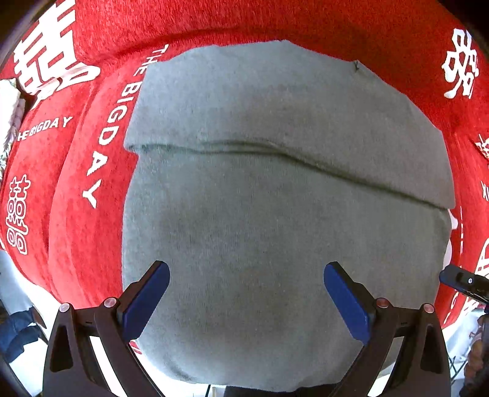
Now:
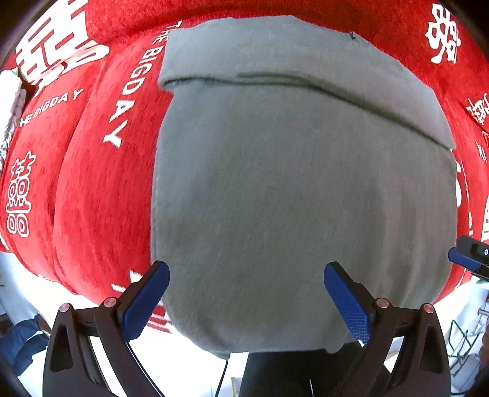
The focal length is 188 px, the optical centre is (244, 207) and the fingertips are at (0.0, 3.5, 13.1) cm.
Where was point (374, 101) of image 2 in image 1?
[361, 171]
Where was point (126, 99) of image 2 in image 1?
[101, 151]
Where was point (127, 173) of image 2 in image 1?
[103, 236]
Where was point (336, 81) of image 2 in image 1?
[317, 147]
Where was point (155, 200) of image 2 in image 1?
[124, 272]
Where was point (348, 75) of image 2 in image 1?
[337, 134]
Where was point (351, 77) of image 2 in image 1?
[340, 136]
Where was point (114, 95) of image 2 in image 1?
[92, 141]
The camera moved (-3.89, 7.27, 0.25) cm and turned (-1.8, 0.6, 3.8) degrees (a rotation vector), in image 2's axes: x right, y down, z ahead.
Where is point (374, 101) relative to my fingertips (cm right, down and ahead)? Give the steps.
Match in image 1: (361, 171)
Lens distortion: too large to triangulate
Estimated depth ≈ 14.7 cm
Right of the camera ≈ 14.5 cm
Down from the camera ≈ -11.8 cm
From the fingertips = (right, down, depth) − fingertips = (14.5, -11.8, 14.7) − (0.0, 3.5, 13.1) = (14.5, -15.3, 1.6) cm
Between the fingers? no
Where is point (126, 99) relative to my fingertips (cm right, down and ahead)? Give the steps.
Match in image 1: (101, 151)
Lens distortion: too large to triangulate
Estimated depth ≈ 17.5 cm
Right of the camera ≈ -15.0 cm
Down from the camera ≈ -13.9 cm
From the fingertips = (right, down, depth) − fingertips = (-15.0, -13.9, 17.5) − (0.0, 3.5, 13.1) = (-15.0, -17.4, 4.4) cm
Between the fingers? no
